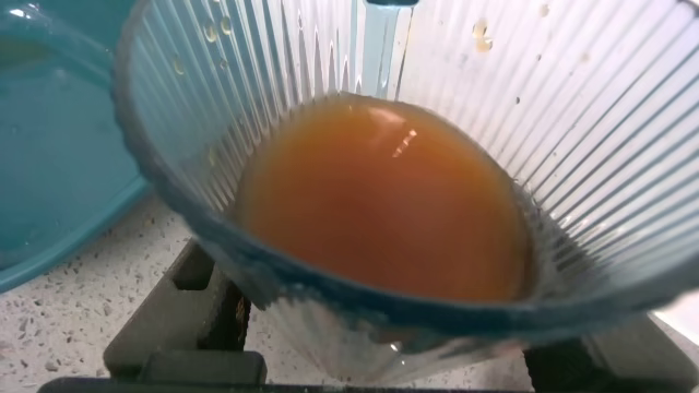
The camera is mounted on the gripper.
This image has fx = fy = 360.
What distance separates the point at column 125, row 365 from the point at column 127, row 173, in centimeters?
18.1 cm.

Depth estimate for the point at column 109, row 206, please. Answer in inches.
5.1 in.

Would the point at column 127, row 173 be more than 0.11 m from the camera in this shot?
Yep.

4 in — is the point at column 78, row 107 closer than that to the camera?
Nope.

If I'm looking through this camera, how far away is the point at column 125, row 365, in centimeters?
6.4 cm.

